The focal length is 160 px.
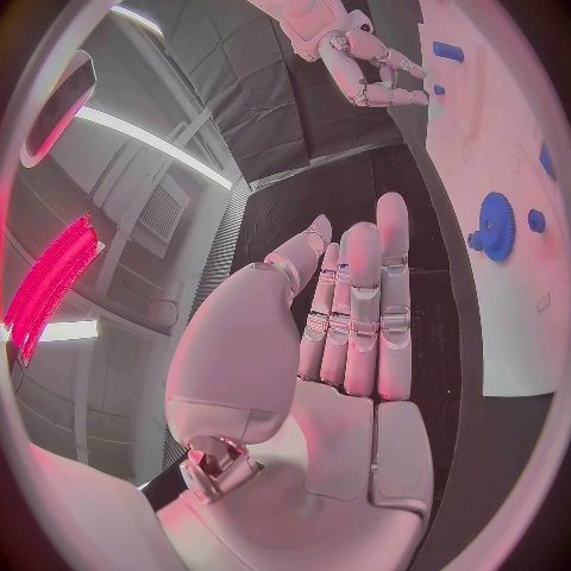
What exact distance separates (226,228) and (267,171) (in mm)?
566

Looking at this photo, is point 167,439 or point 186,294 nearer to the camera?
point 167,439

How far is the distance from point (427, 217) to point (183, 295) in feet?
6.91

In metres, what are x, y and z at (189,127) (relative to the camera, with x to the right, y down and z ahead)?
(-1.257, -1.622, 1.454)

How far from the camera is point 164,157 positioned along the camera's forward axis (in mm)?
1226

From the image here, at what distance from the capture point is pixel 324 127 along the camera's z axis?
93.3 centimetres

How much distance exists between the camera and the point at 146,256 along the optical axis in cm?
135.1

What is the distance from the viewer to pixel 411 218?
650 millimetres

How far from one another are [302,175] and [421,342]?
1.16m

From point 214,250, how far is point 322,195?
104.8 centimetres

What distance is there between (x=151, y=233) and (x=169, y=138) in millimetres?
1013

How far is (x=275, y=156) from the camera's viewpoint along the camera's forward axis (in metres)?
1.15

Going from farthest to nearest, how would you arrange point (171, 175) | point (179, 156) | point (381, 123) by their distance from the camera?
point (171, 175)
point (179, 156)
point (381, 123)

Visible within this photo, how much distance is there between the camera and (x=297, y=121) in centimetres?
91.7

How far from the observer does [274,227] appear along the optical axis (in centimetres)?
109.4

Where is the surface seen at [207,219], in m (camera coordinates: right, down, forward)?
(-0.998, -0.667, 1.785)

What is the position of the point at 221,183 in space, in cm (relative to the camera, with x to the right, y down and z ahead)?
(-79.1, -98.2, 168.0)

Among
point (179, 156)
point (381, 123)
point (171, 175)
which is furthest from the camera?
point (171, 175)

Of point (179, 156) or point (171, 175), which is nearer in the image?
point (179, 156)

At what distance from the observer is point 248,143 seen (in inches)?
42.69

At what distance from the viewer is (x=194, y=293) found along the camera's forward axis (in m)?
1.46

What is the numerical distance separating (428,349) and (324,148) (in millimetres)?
1226

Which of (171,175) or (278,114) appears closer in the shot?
(278,114)
